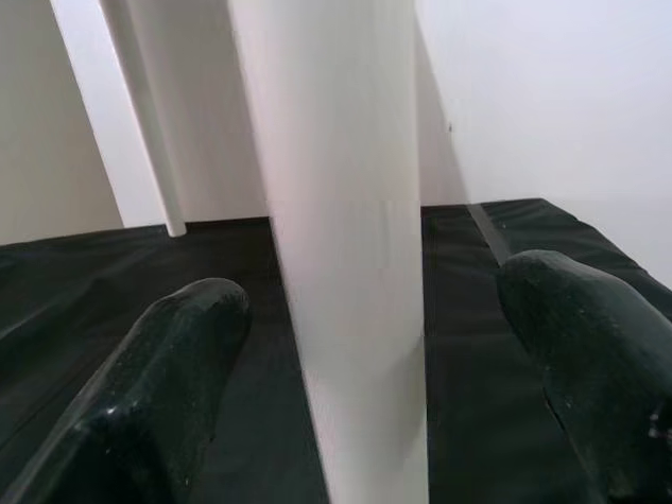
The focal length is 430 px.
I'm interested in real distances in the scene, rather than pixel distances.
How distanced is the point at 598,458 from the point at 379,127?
0.210ft

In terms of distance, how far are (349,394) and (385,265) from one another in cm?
3.2

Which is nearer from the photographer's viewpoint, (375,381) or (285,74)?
(285,74)

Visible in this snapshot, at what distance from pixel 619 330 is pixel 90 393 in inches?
3.05

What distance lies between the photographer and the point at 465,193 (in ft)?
2.045

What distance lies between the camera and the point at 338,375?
9.5 cm

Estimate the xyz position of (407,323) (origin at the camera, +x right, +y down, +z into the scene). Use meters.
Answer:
(0.016, 0.016, 0.094)

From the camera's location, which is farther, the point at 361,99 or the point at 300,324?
the point at 300,324

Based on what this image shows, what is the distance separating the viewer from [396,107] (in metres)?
0.078

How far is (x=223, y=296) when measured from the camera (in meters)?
0.090

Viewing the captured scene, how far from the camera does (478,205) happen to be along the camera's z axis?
0.629 m

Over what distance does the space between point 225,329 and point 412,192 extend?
1.85 inches

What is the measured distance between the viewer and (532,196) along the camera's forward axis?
612 mm

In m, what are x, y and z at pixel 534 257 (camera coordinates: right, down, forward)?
(0.043, 0.001, 0.092)

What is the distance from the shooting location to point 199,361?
0.072 m

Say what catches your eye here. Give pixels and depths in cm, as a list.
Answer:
- leg (346, 262): 8.4 cm

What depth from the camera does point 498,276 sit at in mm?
97
